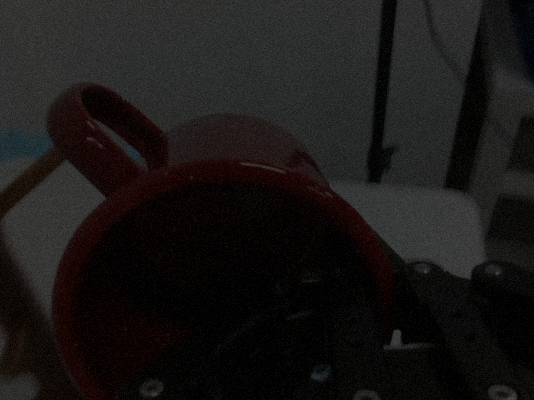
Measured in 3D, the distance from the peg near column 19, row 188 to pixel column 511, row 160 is 1080 mm.
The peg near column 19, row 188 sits 270 mm from the camera.
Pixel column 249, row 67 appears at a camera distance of 1025 mm.
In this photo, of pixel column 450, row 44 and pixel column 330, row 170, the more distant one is pixel column 330, row 170.
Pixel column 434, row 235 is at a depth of 593 mm.
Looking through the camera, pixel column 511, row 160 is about 1158 mm away.
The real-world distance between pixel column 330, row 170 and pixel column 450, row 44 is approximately 353 mm.
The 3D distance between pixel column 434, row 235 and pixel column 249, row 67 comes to 554 mm.
